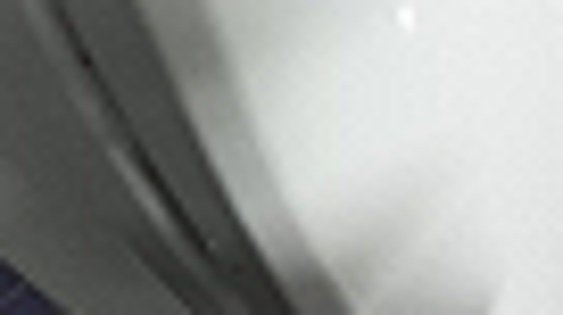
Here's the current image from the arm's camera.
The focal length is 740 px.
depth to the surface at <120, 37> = 9 cm
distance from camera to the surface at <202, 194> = 11 cm
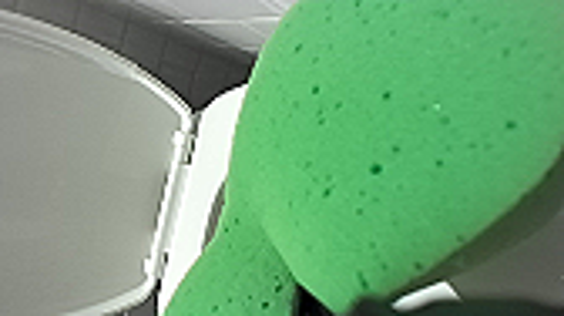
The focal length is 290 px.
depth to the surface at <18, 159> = 34 cm
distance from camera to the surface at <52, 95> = 34 cm
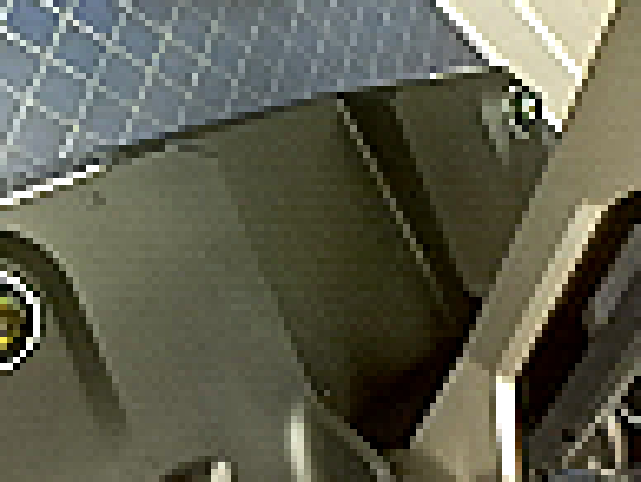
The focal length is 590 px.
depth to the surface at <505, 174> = 60 cm
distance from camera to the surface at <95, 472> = 31 cm
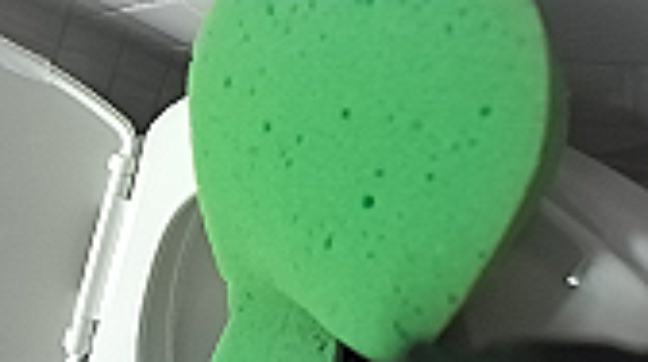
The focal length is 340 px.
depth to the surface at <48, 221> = 33 cm
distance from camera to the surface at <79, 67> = 58 cm
